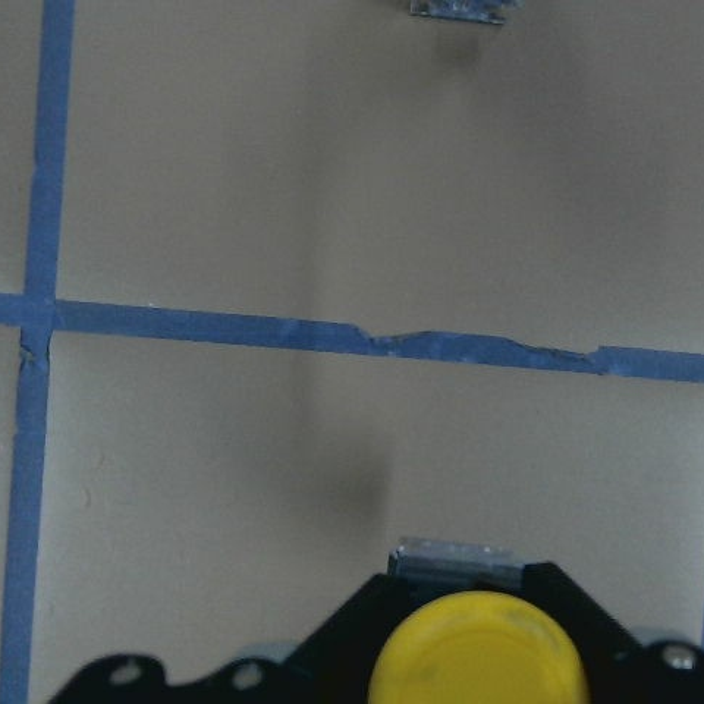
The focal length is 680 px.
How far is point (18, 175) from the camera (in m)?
0.222
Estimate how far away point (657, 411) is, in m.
0.237
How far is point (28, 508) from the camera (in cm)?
22.7
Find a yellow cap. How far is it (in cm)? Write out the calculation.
Location: (474, 646)
Edge pixels: (385, 647), (574, 647)
Size in the image = 574 - 385 = 189 px
Physical size ≈ 3.4 cm
Depth = focal length × physical size / size in the image = 680 × 3.4 / 189 = 12.2 cm
